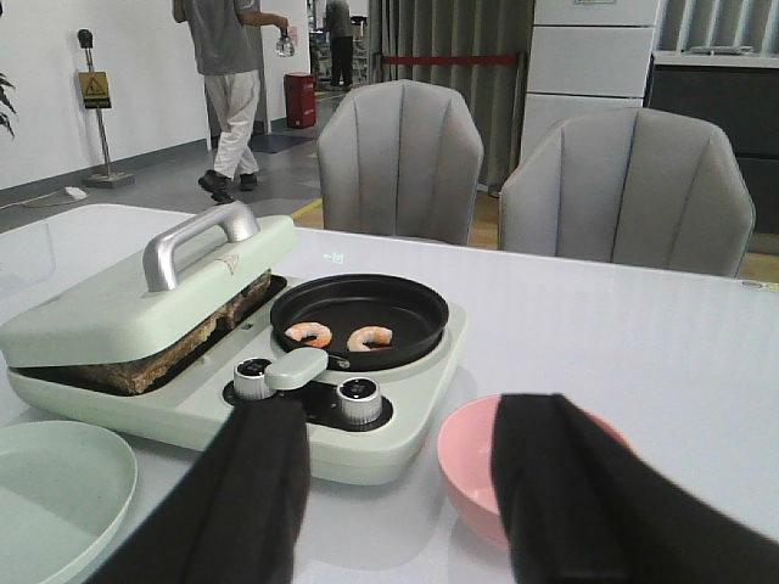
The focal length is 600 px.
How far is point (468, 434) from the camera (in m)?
0.422
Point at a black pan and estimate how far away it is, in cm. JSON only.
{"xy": [347, 303], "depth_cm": 61.3}
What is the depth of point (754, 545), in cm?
6.3
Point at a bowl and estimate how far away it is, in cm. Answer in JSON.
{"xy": [466, 431], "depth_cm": 42.2}
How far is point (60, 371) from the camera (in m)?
0.493
